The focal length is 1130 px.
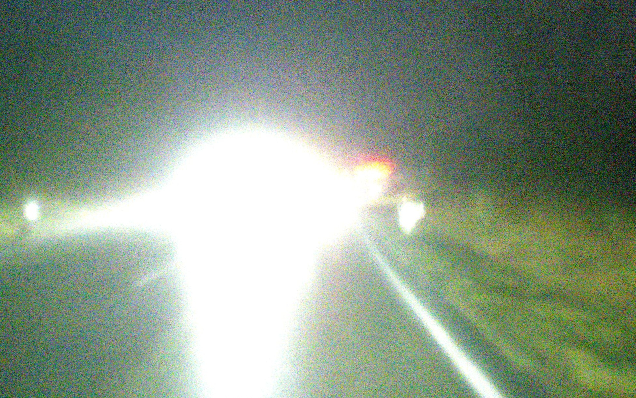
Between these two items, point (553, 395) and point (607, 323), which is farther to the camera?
point (607, 323)

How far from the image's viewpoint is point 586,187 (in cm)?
1929

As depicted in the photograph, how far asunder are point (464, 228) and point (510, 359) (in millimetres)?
23675

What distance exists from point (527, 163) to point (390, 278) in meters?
10.6

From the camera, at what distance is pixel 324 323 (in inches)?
468

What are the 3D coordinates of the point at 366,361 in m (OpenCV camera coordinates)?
(0.43, 1.38, 9.51)

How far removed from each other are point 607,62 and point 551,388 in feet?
38.0

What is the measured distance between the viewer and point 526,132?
27.7m

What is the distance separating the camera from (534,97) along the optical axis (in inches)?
1084

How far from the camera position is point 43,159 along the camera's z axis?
142 feet

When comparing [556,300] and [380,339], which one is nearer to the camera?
[380,339]

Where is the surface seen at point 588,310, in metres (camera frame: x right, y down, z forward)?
(3.21, 1.35, 13.35)

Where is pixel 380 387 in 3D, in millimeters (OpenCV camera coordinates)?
(481, 1418, 8407)

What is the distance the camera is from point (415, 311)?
1329 cm

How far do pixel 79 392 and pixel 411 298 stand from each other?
22.8ft

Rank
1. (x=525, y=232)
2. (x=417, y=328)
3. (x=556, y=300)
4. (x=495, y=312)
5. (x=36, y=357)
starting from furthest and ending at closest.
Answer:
(x=525, y=232) → (x=556, y=300) → (x=495, y=312) → (x=417, y=328) → (x=36, y=357)

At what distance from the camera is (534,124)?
28418 millimetres

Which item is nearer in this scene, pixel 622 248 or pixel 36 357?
pixel 36 357

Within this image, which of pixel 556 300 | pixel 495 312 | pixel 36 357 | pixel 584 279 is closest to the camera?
pixel 36 357

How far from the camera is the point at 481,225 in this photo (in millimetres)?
32031

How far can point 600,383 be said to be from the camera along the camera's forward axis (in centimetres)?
831

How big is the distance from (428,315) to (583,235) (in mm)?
8426

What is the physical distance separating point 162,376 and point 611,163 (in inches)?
488
